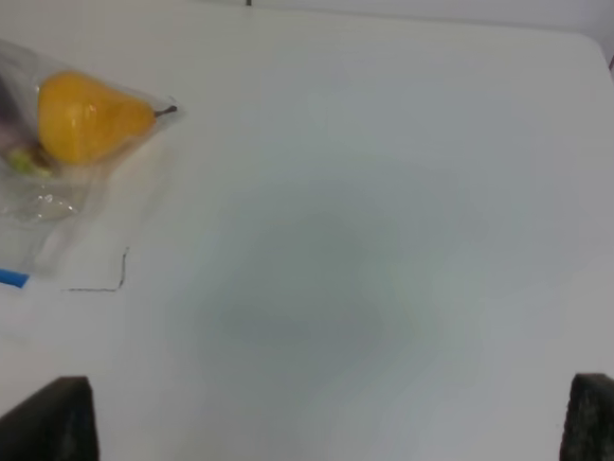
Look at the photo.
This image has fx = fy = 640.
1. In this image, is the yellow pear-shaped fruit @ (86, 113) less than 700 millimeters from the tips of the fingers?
Yes
